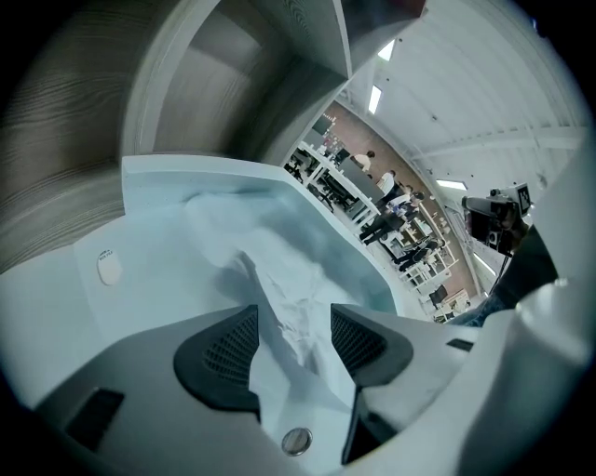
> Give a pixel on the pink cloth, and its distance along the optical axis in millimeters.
I don't see any pink cloth in this image.
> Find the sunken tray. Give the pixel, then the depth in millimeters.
(186, 169), 92mm
